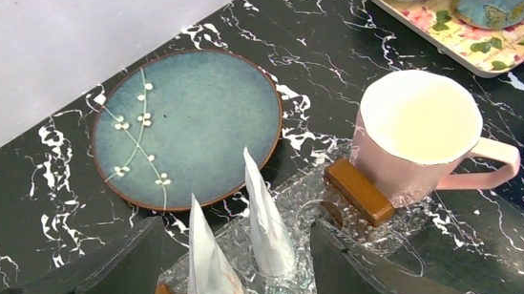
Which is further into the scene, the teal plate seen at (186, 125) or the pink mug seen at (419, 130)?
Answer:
the teal plate
